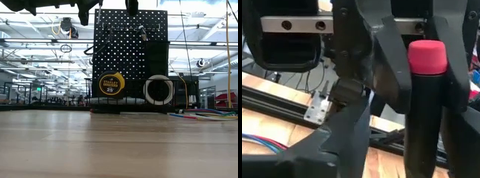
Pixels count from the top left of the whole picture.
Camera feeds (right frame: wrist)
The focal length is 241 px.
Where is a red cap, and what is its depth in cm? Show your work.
Location: (427, 57)
Edges: (408, 57), (446, 57)
Apparent span = 446 − 408 = 38 px
True span ≈ 1.4 cm
Distance = focal length × true span / apparent span = 241 × 1.4 / 38 = 8.9 cm
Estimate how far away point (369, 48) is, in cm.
13.4
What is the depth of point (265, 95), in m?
0.648
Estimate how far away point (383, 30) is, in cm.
11.0
